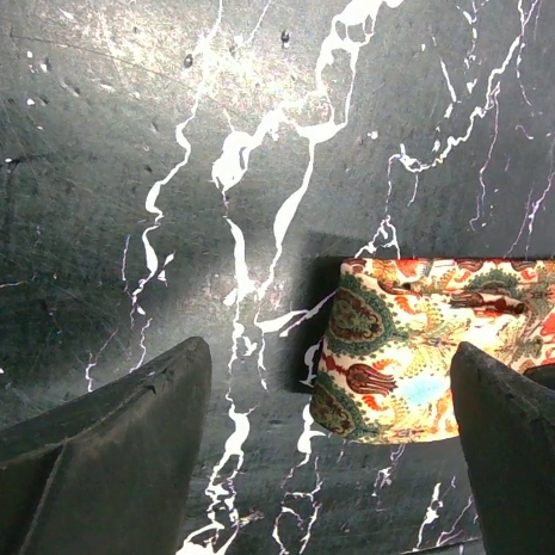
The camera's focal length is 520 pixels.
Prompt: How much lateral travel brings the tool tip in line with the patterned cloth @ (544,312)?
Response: right 0.112 metres

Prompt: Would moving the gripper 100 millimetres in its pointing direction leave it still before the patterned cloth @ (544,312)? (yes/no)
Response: no

